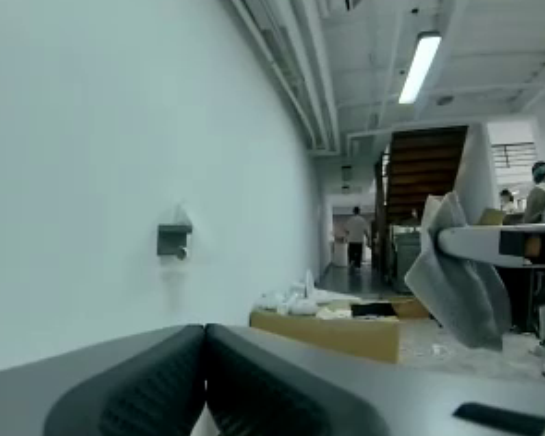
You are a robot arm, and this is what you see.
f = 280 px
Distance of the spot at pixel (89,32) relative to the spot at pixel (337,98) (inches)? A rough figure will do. 140
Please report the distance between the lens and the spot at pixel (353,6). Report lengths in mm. 1813
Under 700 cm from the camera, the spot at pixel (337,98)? Yes.
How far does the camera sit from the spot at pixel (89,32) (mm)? 566
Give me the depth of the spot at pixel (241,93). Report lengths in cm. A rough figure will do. 169
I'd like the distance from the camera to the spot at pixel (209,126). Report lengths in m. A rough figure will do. 1.26
